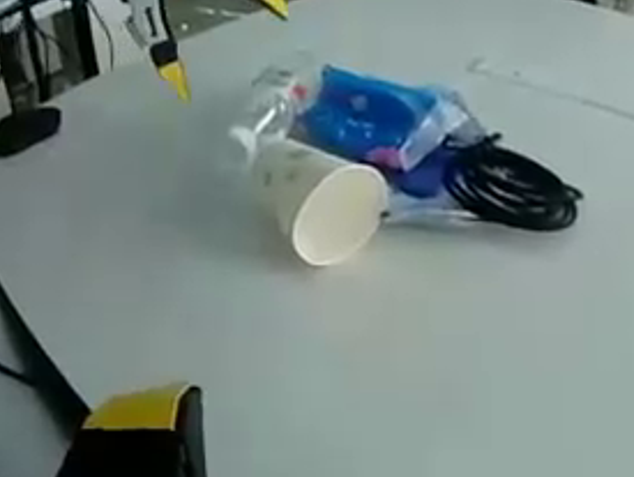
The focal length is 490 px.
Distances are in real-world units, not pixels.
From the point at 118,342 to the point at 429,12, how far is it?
0.768 m

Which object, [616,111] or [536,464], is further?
[616,111]

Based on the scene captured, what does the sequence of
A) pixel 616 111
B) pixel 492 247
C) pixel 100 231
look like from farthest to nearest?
pixel 616 111
pixel 100 231
pixel 492 247

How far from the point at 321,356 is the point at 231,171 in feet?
0.706

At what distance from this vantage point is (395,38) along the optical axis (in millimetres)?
689

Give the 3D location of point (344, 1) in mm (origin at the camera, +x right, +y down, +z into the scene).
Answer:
(37, -456, 869)

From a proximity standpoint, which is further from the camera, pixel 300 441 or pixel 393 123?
pixel 393 123

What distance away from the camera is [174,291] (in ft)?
1.073

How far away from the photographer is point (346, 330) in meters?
0.293

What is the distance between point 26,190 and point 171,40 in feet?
0.719

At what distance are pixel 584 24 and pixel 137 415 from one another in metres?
0.963

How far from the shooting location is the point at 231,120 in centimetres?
50.9

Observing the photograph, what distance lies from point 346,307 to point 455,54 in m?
0.480

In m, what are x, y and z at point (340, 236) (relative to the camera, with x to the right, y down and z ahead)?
(0.016, -0.002, 0.331)

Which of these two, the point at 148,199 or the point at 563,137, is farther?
the point at 563,137

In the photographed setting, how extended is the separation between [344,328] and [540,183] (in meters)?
0.199

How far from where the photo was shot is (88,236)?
1.240 feet

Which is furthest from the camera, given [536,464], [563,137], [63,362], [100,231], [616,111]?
[616,111]

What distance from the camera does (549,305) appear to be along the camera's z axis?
0.944 ft

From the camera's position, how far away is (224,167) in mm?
441

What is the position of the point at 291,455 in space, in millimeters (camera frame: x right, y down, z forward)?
(-18, 110, 234)

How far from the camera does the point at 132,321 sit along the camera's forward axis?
0.309 m

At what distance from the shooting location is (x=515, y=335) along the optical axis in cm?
27.5
